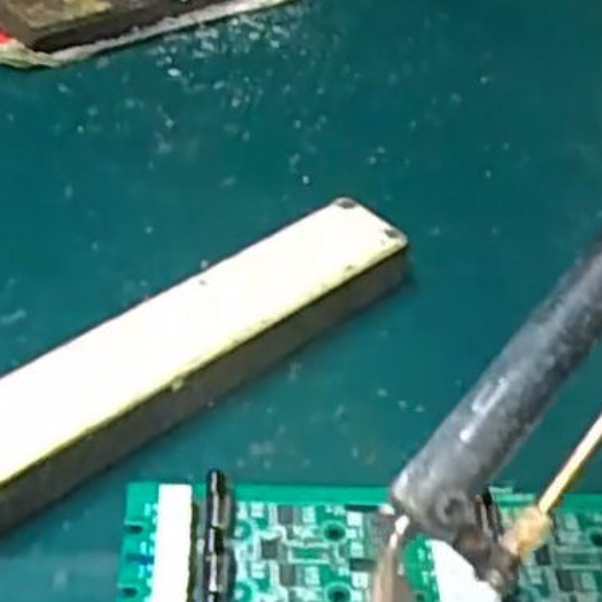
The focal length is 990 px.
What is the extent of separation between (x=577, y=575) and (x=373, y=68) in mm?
228

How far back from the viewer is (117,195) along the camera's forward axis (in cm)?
32.2

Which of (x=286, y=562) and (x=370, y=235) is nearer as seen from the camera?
(x=286, y=562)

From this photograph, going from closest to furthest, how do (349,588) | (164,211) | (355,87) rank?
(349,588)
(164,211)
(355,87)

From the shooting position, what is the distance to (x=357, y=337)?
0.284 meters

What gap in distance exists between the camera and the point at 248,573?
22.2cm

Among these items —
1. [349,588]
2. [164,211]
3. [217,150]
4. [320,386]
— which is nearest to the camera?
[349,588]

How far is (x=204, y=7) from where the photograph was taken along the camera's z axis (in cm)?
41.2

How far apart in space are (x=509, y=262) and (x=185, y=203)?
4.21 inches

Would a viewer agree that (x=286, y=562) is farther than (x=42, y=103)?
No

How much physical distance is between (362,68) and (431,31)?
0.046m

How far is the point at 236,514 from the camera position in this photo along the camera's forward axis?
235mm

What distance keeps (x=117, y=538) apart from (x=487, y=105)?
231 mm

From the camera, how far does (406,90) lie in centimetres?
38.8

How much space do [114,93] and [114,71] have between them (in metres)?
0.017

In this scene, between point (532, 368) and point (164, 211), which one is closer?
point (532, 368)

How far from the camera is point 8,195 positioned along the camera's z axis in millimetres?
321

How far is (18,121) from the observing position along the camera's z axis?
0.351 metres

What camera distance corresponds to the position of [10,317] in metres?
0.277

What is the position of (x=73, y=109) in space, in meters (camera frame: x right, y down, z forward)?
(-0.083, -0.070, 0.358)

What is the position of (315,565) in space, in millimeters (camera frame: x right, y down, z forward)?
(3, 60, 226)

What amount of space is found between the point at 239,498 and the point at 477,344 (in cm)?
9.3

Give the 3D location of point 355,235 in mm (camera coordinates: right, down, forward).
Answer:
(16, -19, 292)
